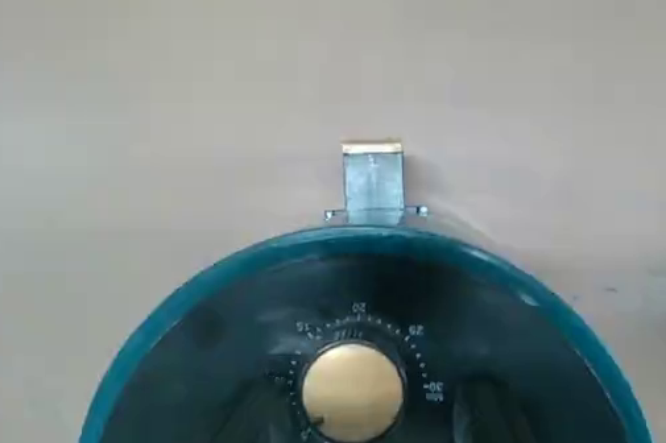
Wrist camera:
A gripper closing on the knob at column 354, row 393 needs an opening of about 3.1 centimeters.
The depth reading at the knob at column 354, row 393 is 15.5 centimeters.
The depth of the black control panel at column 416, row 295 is 17.3 centimeters.
